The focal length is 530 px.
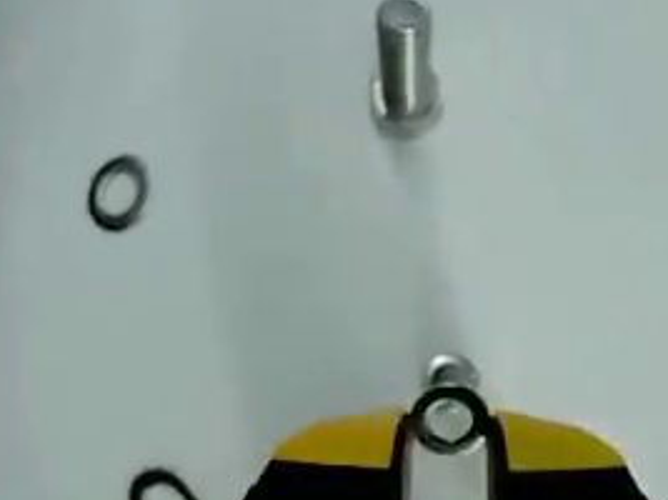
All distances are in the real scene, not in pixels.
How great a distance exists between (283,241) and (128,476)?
4.94 inches

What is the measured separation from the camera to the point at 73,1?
10.81 inches

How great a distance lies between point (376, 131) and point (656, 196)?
12.7 centimetres

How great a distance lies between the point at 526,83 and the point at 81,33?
0.247 metres

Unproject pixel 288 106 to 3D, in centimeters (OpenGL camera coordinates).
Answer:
(-2.1, 6.4, -23.3)

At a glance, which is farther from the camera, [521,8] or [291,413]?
[521,8]

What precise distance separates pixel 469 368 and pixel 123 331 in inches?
5.73

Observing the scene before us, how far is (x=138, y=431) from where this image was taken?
20.9 cm

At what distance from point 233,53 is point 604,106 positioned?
0.587ft

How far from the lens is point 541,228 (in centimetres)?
20.4

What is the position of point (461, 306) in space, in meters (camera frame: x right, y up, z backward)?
(0.049, -0.022, -0.202)

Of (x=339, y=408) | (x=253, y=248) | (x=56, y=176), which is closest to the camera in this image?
(x=339, y=408)

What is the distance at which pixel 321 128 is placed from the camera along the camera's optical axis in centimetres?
22.8

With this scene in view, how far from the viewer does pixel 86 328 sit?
0.222 metres

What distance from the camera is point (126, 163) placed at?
23.8 cm

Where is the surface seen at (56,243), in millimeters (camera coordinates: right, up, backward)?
(-137, -1, -235)

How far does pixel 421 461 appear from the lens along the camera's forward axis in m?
0.190

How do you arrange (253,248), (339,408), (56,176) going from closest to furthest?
(339,408), (253,248), (56,176)

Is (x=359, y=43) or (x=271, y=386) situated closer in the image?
(x=271, y=386)

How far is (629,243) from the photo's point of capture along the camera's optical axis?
196 mm

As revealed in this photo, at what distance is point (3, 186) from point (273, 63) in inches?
6.45

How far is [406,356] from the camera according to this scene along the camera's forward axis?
0.200 meters

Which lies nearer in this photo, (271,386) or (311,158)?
(271,386)
